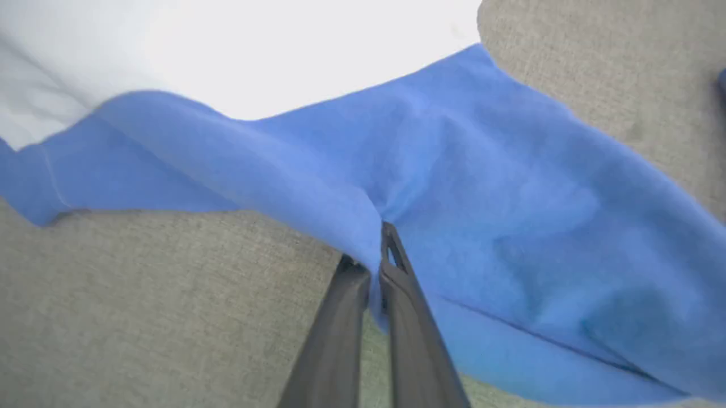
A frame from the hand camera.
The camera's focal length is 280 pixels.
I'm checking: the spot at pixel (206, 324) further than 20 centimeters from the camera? No.
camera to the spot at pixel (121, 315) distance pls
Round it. 10 centimeters.
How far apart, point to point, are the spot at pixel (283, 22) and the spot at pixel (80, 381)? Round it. 15 centimeters.
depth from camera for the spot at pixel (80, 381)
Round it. 9 centimeters.
